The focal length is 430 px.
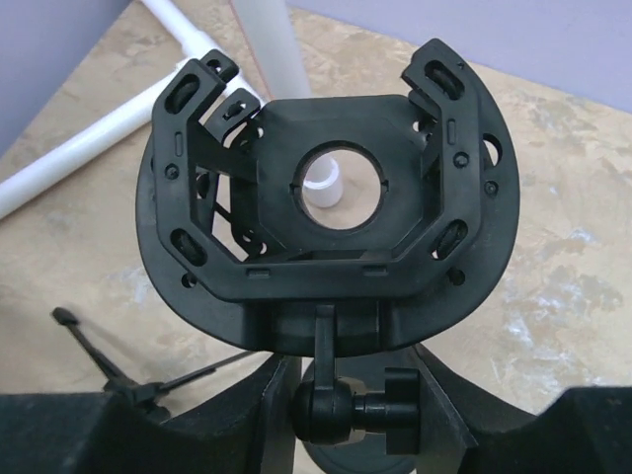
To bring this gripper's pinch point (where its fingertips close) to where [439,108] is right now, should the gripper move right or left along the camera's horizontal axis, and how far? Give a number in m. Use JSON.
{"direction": "right", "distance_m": 0.018}

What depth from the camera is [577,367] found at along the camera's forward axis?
311 mm

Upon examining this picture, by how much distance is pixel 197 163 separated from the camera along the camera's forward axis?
114mm

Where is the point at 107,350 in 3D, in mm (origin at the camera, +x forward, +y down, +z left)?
(384, 97, 178)

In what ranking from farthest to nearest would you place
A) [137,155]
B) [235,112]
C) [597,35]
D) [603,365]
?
[137,155]
[597,35]
[603,365]
[235,112]

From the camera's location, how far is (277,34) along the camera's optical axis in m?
0.214

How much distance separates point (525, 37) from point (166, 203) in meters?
0.393

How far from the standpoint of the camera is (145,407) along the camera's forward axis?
0.323m

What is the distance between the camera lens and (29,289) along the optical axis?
0.418 meters

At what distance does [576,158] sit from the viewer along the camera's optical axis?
14.62 inches

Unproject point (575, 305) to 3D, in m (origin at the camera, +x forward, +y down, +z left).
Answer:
(0.328, 0.056, -0.212)

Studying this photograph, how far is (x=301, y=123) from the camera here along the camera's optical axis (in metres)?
0.143

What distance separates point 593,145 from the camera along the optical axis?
37.3 cm

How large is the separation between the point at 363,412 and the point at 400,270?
0.123 ft

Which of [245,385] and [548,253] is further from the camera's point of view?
[548,253]

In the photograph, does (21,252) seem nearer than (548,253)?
No

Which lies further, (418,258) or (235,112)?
(235,112)

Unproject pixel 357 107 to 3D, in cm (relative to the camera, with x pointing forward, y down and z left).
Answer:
(14.0, -4.2, -1.4)

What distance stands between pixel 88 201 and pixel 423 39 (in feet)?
1.231

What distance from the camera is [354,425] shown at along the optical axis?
107mm

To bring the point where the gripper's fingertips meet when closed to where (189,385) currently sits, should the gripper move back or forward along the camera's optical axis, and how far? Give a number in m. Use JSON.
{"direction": "forward", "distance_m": 0.214}

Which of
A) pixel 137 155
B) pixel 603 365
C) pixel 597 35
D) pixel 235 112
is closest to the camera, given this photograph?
pixel 235 112

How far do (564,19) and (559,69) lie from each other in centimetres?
5.2

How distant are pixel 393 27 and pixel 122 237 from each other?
34.4 centimetres

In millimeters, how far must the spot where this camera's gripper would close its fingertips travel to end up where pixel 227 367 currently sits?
242

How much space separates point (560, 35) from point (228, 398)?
0.413 metres

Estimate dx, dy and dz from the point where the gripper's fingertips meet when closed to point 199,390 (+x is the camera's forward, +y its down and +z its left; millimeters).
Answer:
(209, 86, 106)
